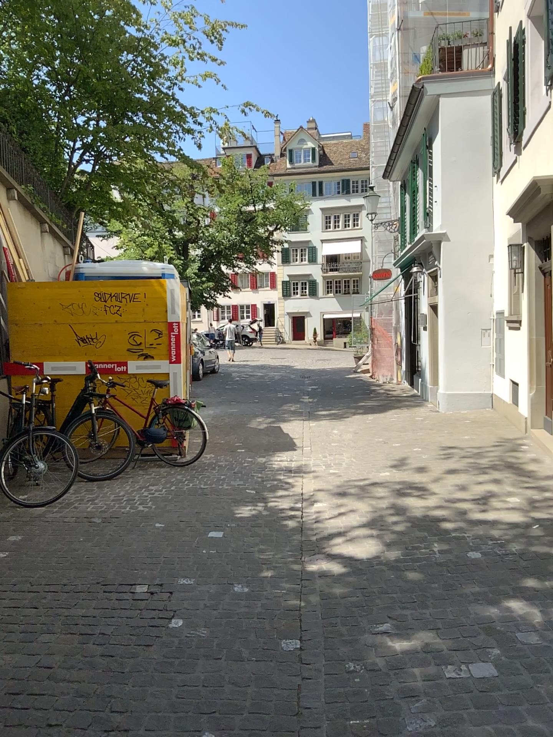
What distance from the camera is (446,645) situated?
2.90 m

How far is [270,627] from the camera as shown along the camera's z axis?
3.19 metres

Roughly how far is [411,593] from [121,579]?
1.75 m

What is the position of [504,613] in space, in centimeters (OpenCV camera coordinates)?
(116, 126, 316)

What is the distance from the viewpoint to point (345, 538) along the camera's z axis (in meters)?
4.41

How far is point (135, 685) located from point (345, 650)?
0.97 meters

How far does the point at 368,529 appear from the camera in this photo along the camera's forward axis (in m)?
4.55

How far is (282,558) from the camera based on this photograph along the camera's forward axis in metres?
4.12

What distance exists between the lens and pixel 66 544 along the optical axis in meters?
4.36

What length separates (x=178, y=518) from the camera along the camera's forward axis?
492cm

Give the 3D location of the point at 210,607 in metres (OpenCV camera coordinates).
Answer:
(-0.37, 1.34, 3.42)

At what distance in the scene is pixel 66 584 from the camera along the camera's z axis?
3715 mm

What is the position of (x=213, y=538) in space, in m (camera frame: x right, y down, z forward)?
(-0.47, 1.25, 4.49)

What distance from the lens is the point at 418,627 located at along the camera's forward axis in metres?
3.08
